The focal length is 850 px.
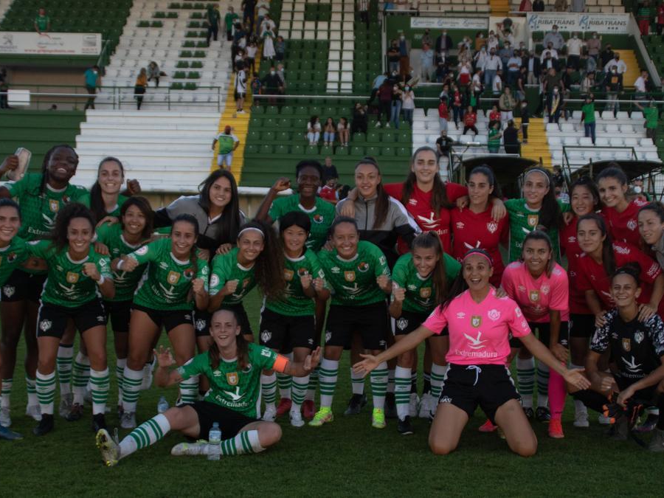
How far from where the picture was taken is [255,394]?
5.40 m

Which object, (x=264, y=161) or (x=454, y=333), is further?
(x=264, y=161)

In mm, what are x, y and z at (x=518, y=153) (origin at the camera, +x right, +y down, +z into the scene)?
(4324, -2209, 19724)

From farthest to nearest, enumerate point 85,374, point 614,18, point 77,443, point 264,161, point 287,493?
point 614,18, point 264,161, point 85,374, point 77,443, point 287,493

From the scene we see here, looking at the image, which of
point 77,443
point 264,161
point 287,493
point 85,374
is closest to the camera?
point 287,493

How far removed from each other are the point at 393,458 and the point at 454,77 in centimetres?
1945

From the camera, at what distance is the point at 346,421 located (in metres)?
6.03

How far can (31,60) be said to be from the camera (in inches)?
1004

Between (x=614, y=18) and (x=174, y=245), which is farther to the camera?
(x=614, y=18)

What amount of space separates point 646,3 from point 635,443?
24.1m

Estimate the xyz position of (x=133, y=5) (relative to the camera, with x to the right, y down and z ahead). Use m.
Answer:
(-6.61, -8.09, 28.32)

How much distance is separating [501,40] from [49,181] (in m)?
20.3

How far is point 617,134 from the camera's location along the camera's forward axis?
2182 centimetres

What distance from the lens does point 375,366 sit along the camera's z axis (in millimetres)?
5405

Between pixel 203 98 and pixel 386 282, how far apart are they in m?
19.3

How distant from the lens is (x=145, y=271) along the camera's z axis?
5801mm

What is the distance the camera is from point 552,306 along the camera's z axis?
5.68 meters

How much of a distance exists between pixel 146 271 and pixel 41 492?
5.72 ft

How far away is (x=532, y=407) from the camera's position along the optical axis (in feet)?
20.5

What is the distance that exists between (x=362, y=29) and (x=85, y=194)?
21931mm

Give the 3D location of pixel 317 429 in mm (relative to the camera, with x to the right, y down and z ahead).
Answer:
(-99, 1235, 5837)

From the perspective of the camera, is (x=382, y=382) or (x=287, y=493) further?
(x=382, y=382)

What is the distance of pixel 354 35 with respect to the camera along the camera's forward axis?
87.0ft
